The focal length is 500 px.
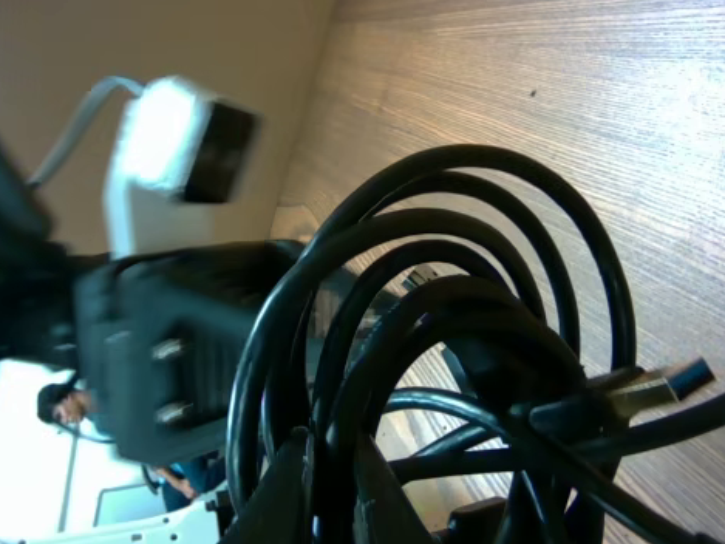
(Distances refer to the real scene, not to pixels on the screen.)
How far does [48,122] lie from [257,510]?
82.4 cm

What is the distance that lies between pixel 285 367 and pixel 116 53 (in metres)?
0.762

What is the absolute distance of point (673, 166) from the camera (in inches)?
12.01

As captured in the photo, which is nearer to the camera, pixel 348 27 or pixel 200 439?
pixel 200 439

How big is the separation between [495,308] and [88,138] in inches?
31.41

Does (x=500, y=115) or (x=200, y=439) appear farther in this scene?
(x=500, y=115)

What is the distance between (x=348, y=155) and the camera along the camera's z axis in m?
0.675

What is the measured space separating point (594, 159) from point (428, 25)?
0.289 meters

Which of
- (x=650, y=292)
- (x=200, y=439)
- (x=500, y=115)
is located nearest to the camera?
(x=200, y=439)

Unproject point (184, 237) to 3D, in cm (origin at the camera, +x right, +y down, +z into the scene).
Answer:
(-6.9, -1.4, 19.1)

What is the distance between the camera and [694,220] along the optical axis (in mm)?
290

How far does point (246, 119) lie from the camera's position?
19.2cm

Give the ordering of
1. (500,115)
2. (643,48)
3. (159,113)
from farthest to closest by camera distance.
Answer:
(500,115), (643,48), (159,113)

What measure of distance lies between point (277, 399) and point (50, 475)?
10.559 ft

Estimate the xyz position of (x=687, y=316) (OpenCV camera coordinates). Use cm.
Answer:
(18.0, 2.4, 28.8)

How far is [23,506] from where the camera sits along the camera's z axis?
2543mm

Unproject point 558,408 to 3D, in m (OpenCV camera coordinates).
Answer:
(0.042, 0.029, 0.109)

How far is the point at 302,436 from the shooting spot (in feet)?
0.278

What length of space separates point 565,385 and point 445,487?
0.361m

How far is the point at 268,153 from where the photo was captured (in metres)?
0.848

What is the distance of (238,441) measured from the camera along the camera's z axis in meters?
0.100

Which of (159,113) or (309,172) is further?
(309,172)

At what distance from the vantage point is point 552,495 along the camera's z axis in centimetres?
10.9
